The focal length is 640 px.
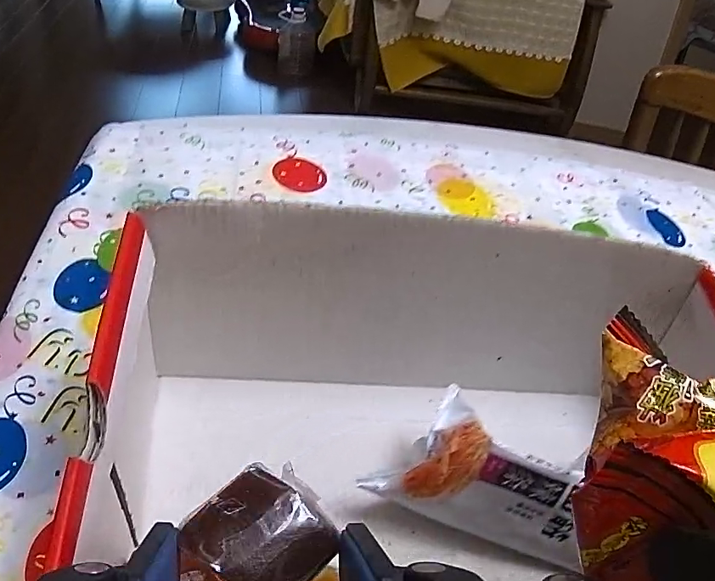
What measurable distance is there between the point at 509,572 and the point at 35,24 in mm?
3186

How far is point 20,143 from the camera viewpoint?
1.815 m

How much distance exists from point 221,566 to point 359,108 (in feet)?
6.783

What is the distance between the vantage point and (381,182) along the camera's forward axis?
486 mm

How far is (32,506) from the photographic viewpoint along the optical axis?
0.831ft

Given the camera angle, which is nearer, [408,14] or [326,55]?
[408,14]

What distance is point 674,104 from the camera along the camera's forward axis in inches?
34.53

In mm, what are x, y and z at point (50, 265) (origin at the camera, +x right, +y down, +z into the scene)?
(-192, -20, 371)

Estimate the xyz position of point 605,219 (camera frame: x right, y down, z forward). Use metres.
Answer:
(0.209, -0.064, 0.506)

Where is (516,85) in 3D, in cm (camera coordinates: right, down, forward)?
(54.8, -69.8, 203.5)

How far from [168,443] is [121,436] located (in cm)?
7.3

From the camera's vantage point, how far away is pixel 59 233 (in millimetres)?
395

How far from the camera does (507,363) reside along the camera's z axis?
1.094 feet

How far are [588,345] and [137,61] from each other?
95.52 inches

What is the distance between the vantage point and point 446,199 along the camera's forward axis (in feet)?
1.588

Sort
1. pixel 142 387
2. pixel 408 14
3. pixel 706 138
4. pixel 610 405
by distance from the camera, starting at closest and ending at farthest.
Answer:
pixel 610 405
pixel 142 387
pixel 706 138
pixel 408 14

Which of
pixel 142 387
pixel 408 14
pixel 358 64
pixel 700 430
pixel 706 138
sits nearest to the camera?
pixel 700 430

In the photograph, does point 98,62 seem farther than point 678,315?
Yes

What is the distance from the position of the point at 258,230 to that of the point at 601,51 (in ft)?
7.192

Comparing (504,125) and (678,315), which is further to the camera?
(504,125)

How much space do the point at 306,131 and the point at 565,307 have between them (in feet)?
0.982

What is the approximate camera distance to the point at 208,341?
305 mm

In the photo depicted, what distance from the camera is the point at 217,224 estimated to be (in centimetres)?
26.5
